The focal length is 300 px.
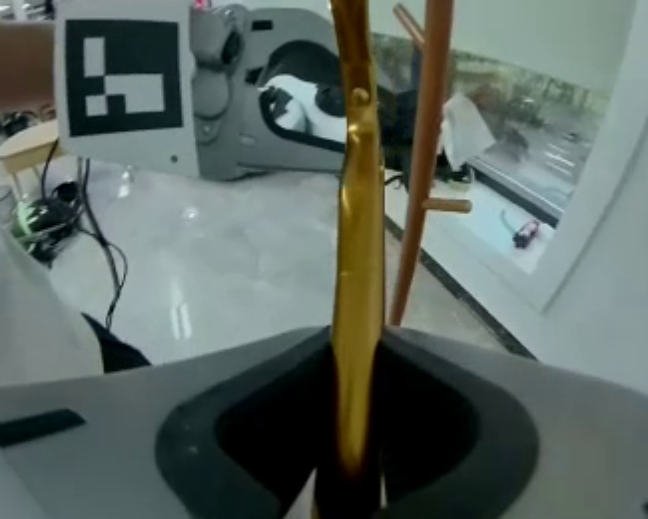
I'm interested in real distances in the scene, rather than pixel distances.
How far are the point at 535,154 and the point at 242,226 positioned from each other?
1.448m

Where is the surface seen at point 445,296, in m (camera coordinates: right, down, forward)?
(0.523, 0.176, 1.272)

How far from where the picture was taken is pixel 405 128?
1.095 metres

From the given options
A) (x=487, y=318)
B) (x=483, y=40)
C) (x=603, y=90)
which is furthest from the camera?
(x=487, y=318)

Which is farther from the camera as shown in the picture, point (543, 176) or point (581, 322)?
point (543, 176)

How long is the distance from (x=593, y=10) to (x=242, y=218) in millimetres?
1753

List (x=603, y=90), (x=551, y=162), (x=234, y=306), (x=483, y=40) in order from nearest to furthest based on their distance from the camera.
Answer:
1. (x=603, y=90)
2. (x=483, y=40)
3. (x=551, y=162)
4. (x=234, y=306)

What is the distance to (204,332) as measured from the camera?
3.939 ft

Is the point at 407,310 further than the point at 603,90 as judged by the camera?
Yes

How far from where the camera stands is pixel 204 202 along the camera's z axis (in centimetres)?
177.1

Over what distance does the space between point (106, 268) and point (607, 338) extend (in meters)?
2.036

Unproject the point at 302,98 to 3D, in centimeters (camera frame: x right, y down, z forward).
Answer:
(-18.1, -116.8, 199.3)

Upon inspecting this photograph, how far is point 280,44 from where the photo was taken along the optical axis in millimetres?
149

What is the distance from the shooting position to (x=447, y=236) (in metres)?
1.142

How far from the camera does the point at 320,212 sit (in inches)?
66.75

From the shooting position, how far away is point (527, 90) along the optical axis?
82.7cm

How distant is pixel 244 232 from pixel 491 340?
4.170 ft

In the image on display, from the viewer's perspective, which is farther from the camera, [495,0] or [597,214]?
[495,0]

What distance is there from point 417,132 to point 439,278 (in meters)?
1.106

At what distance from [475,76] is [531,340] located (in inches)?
42.05

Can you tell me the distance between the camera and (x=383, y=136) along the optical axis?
1.179m

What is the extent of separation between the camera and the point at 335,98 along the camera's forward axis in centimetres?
156.7

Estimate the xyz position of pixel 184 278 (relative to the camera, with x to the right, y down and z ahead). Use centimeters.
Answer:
(-64.7, 10.6, 137.9)
